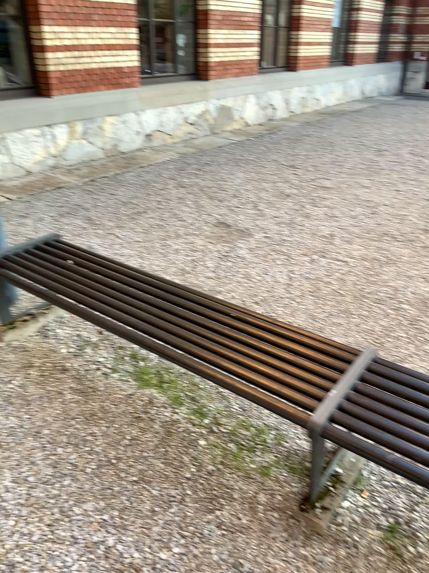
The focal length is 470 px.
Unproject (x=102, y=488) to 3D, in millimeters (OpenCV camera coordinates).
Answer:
(-437, 817, 1863)

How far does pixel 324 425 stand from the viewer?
1.54 m

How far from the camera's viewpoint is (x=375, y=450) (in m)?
1.43

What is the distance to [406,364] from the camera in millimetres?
2598

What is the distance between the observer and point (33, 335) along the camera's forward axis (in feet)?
9.24

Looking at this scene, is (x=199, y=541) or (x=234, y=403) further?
(x=234, y=403)

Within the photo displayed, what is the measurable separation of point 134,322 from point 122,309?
15cm

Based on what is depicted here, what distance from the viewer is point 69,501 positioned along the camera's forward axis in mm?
1802

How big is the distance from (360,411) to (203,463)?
75 cm

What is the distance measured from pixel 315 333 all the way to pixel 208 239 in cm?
180

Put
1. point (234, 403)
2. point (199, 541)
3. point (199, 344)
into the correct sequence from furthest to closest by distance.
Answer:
point (234, 403), point (199, 344), point (199, 541)

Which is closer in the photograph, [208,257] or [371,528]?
[371,528]

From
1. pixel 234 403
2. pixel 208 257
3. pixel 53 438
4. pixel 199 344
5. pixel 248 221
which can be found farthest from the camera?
pixel 248 221

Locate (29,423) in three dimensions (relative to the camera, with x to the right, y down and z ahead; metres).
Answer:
(-0.85, 0.66, 2.18)

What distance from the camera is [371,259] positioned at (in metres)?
3.87

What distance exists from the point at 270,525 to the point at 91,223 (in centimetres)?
343

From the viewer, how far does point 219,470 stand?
196 cm

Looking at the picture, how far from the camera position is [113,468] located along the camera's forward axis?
1.96m

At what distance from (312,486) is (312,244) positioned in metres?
2.66

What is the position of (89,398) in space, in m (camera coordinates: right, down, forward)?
(-0.62, 0.58, 2.34)

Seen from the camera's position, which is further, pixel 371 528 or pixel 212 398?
pixel 212 398

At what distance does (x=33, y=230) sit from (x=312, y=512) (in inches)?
140

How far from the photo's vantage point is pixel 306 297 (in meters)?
3.30
